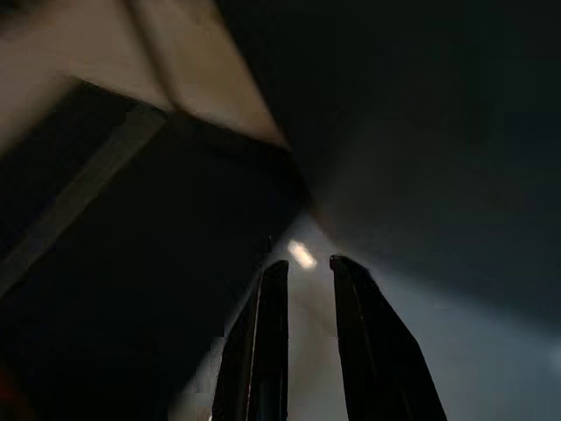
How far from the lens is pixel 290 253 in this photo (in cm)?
92.1

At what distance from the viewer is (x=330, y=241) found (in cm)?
90.6

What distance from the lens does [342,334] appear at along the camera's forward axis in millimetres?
85

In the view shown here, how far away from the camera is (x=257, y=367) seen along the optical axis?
0.222ft

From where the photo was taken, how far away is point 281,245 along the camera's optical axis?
93.7cm

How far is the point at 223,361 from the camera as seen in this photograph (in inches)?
2.88

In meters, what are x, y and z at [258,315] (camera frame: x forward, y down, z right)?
(0.079, 0.025, -0.005)

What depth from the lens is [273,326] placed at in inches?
3.04

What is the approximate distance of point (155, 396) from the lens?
33.95 inches

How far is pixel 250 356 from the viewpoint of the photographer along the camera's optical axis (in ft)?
0.229
